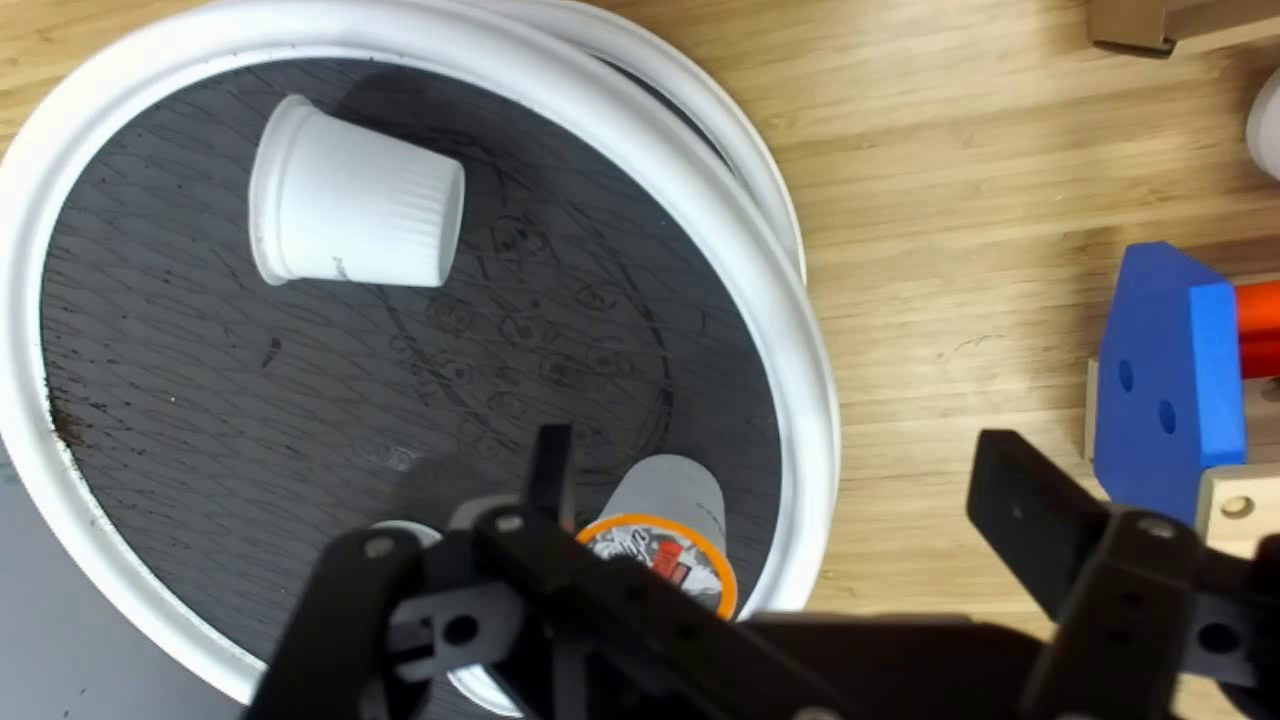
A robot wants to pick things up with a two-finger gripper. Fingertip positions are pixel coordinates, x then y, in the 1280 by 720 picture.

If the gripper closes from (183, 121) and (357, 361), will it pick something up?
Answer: No

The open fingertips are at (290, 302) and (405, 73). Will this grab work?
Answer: Yes

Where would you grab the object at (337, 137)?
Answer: [[292, 52], [455, 316]]

